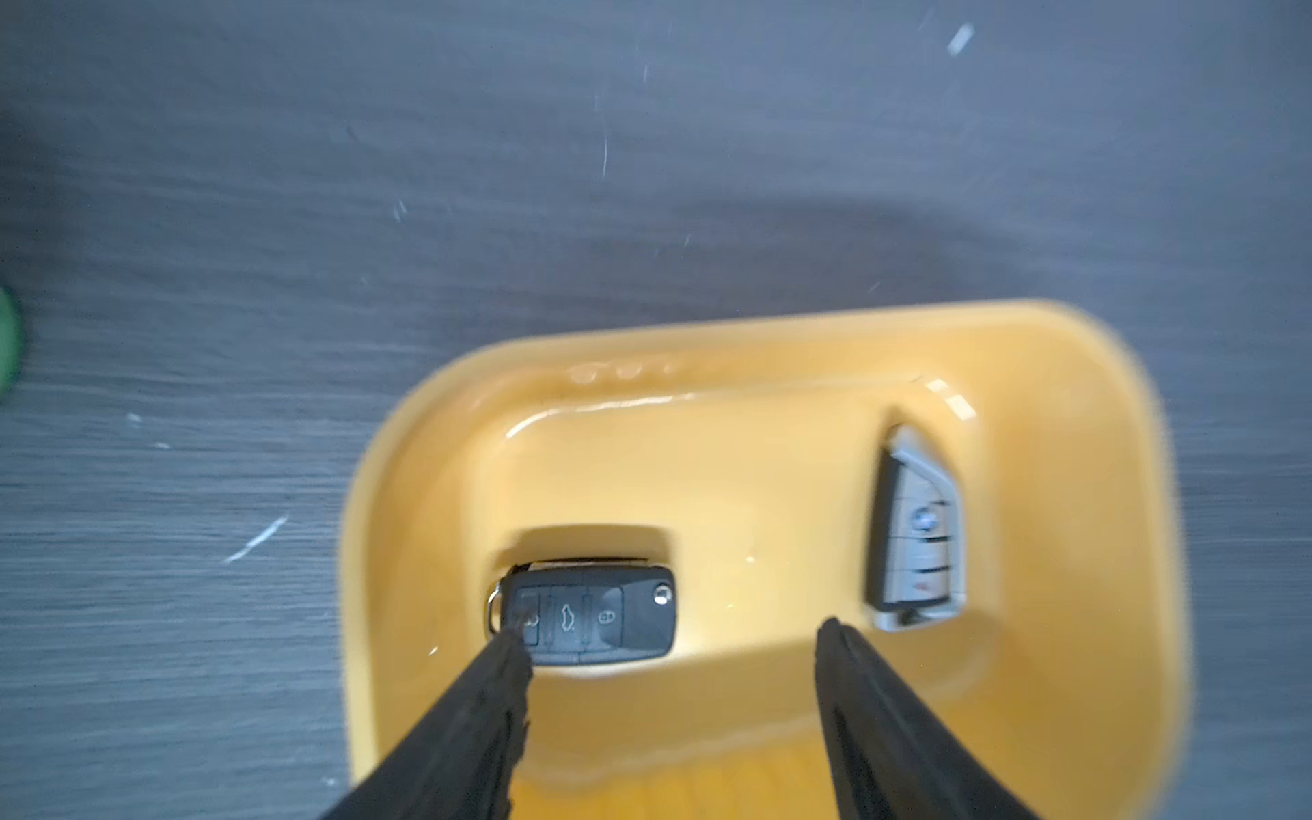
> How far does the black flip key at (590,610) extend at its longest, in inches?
Lengthwise, the black flip key at (590,610) comes in at around 2.4 in.
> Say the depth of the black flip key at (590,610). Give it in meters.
The estimated depth of the black flip key at (590,610) from the camera is 0.161 m.
